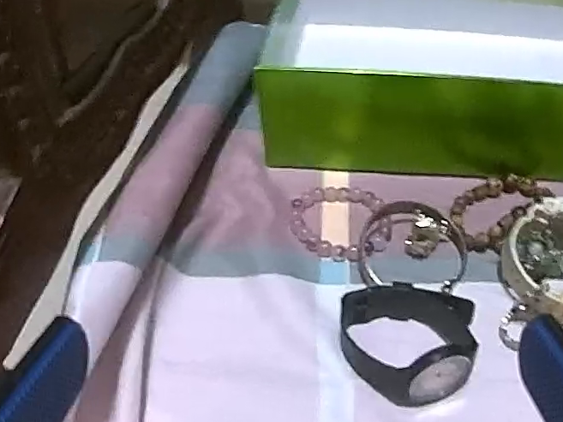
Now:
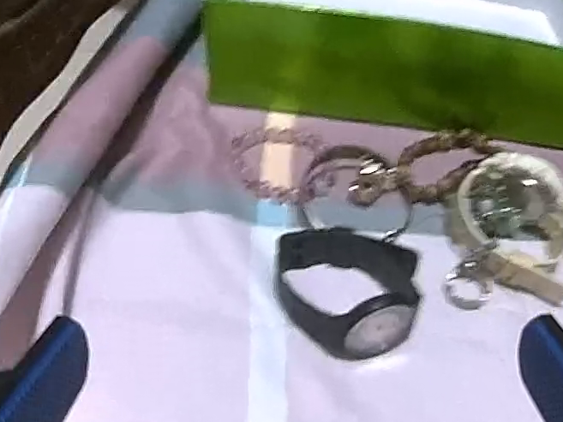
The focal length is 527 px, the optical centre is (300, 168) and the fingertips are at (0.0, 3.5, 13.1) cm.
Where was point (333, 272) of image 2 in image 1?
[393, 325]
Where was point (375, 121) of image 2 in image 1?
[426, 172]
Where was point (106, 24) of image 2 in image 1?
[162, 93]
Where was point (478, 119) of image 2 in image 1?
[524, 163]
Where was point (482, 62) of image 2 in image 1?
[525, 110]
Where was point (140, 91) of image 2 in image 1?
[200, 159]
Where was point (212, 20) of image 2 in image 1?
[264, 87]
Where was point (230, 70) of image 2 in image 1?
[283, 132]
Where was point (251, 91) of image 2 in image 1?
[305, 151]
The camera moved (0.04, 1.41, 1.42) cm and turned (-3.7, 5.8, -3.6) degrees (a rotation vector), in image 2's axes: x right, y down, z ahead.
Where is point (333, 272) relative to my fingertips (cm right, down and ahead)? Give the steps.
Same point in image 1: (393, 325)
Lens distortion: too large to triangulate
Estimated depth ~ 23.9 cm
Right of the camera = (x - centre x) * depth / focal length = (333 - 300) * 23.9 / 527 = 1.5 cm
Down from the camera = (y - centre y) * depth / focal length = (272 - 168) * 23.9 / 527 = 4.7 cm
From the fingertips = (right, down, depth) - fingertips = (1.5, 4.7, 23.9) - (0.0, 3.5, 13.1) = (1.5, 1.2, 10.8) cm
Would closing now pinch that exact spot? no
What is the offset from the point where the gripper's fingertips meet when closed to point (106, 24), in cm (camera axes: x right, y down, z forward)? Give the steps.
Same point in image 1: (162, 93)
Lens distortion: too large to triangulate
Estimated depth ~ 27.9 cm
Right of the camera ~ -11.1 cm
Down from the camera ~ -8.2 cm
From the fingertips = (right, down, depth) - fingertips = (-11.1, -8.2, 27.9) - (0.0, 3.5, 13.1) = (-11.1, -11.7, 14.8) cm
Would closing now pinch that exact spot? no
